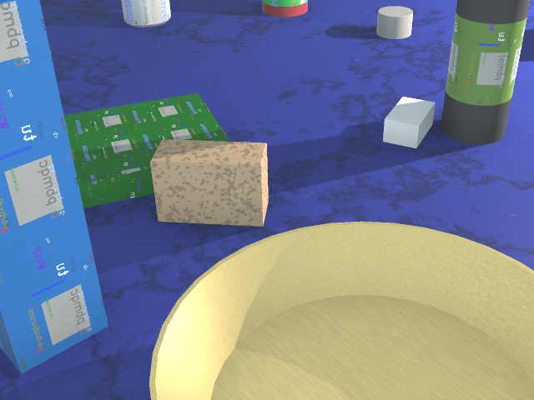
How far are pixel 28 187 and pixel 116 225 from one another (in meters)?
0.178

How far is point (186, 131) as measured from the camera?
0.610 m

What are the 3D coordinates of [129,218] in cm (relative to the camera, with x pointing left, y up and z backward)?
(11.0, -1.5, -53.7)

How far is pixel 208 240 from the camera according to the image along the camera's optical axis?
0.510 meters

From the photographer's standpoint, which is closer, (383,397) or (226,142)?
(383,397)

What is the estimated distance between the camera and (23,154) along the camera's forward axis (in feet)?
1.129

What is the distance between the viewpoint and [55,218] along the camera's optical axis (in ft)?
1.223

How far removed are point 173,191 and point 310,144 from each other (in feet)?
0.561

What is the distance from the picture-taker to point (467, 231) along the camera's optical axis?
1.679 feet

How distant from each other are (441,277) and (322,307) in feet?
0.262

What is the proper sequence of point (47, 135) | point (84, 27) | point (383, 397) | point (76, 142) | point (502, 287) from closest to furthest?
point (47, 135) < point (383, 397) < point (502, 287) < point (76, 142) < point (84, 27)

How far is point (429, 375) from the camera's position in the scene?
388 mm

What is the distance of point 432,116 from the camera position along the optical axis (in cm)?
65.3

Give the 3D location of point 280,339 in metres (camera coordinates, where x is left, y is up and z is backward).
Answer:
(-0.009, -0.087, -0.415)

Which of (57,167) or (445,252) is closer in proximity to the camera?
(57,167)

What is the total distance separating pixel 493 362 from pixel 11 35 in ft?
1.044

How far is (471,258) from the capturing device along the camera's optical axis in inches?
16.72

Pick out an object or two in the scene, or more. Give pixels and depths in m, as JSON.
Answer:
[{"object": "box", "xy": [210, 182], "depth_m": 0.505}]
